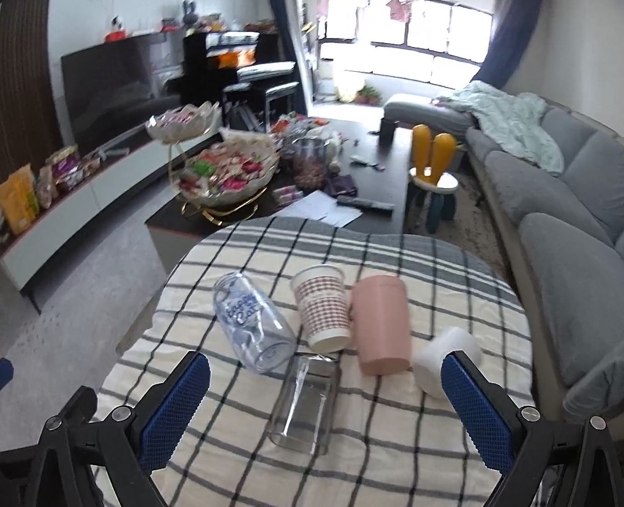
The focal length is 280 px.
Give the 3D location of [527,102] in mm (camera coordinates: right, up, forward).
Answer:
(1832, 1364, 1641)

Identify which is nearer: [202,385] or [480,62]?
[202,385]

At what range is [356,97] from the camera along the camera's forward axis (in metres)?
4.076

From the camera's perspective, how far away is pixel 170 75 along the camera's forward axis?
1791 millimetres

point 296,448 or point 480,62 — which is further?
point 480,62

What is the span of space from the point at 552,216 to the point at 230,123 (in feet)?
7.608

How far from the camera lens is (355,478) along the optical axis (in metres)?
0.214

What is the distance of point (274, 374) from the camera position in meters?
0.312

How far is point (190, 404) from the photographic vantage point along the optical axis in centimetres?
8.5

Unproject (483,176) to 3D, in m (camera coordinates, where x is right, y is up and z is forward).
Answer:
(1.050, 0.497, 1.465)

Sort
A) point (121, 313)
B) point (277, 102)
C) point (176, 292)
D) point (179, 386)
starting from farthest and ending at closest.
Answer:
point (277, 102)
point (121, 313)
point (176, 292)
point (179, 386)

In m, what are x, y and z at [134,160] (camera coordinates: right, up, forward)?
(-1.078, 0.582, 1.399)

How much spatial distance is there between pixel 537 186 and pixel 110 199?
87.53 inches

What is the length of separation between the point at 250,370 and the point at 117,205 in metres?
1.584

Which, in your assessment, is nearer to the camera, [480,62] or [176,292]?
[176,292]

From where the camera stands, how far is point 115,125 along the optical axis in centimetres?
143.0

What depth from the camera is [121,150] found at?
134.3 cm

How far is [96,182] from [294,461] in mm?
1602

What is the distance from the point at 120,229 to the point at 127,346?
0.895 meters

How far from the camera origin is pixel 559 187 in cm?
104.7

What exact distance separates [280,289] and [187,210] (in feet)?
1.612

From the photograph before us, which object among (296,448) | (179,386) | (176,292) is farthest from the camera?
(176,292)

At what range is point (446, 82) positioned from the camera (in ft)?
11.404
